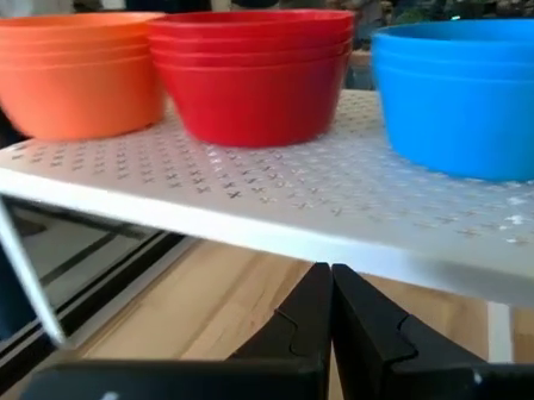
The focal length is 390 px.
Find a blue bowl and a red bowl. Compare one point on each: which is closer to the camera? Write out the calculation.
Blue bowl: at (486, 130), depth ≈ 16.3 cm
Red bowl: at (246, 106), depth ≈ 20.2 cm
Comparison: 16.3 < 20.2
Closer to the camera: blue bowl
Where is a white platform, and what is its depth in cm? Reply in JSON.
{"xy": [326, 200], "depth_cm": 17.0}
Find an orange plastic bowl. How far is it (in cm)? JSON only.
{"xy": [98, 100], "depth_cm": 23.5}
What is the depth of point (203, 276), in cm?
38.4
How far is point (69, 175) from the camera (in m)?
0.20
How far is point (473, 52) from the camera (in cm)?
14.8
